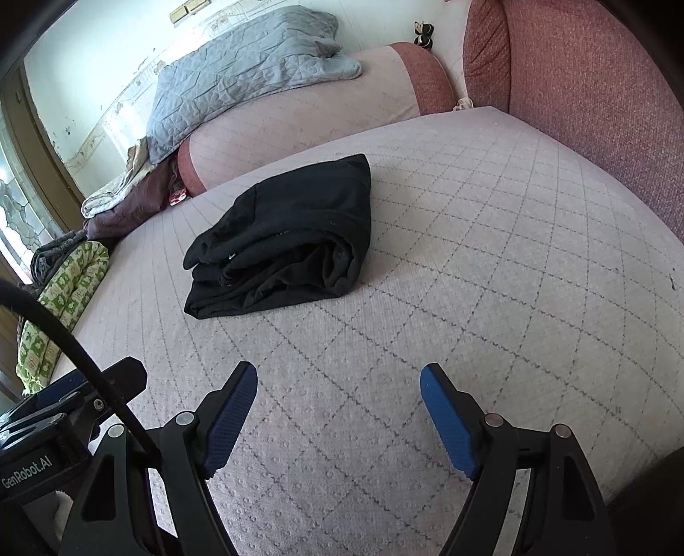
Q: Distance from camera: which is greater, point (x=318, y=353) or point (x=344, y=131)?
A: My answer is point (x=344, y=131).
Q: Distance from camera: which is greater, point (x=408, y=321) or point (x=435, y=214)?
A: My answer is point (x=435, y=214).
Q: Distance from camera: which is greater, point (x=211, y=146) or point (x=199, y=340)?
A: My answer is point (x=211, y=146).
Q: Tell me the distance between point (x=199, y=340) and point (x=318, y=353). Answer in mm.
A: Somewhere around 126 mm.
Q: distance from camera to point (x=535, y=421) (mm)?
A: Estimated at 88 mm.
